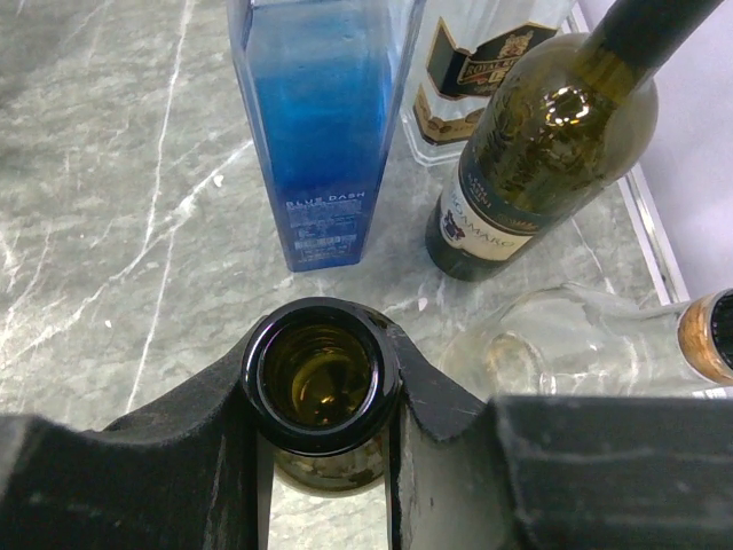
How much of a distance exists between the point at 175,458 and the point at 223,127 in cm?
40.2

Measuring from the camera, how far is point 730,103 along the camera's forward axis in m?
0.38

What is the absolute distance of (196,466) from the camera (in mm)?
67

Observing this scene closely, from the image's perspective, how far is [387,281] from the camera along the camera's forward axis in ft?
1.30

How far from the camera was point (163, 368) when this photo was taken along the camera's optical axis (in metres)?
0.37

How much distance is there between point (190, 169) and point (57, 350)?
173 mm

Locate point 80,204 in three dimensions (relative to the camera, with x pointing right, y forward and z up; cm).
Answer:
(-23.1, 39.3, 5.7)

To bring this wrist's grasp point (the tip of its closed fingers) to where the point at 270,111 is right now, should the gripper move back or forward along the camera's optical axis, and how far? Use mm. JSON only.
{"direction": "forward", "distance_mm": 31}

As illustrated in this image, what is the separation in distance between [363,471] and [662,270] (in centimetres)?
36.0

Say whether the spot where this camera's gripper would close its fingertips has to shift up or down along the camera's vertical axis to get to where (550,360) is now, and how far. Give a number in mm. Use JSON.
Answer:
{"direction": "down", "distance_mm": 22}

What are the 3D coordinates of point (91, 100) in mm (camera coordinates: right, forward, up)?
(-237, 417, 150)

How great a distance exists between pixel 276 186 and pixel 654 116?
173mm

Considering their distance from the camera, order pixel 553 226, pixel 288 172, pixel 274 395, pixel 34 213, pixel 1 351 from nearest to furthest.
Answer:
pixel 274 395, pixel 288 172, pixel 553 226, pixel 1 351, pixel 34 213

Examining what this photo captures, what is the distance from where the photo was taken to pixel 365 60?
16.6cm

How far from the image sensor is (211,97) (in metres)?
0.43

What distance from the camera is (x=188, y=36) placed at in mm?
441

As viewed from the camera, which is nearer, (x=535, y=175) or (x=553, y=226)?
(x=535, y=175)

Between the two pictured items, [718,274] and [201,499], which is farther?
[718,274]

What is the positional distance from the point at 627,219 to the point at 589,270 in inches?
2.43

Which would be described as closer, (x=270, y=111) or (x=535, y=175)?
(x=270, y=111)

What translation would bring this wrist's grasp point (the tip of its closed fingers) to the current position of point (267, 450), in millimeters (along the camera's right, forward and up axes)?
(-14, -33, -23)

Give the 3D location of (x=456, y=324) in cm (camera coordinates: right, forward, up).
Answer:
(7.0, 39.3, -3.9)

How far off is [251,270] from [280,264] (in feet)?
0.08

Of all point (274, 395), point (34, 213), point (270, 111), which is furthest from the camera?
point (34, 213)

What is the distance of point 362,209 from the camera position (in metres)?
0.28

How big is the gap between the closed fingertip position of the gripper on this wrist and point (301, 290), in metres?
0.24

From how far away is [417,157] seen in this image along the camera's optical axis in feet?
1.40
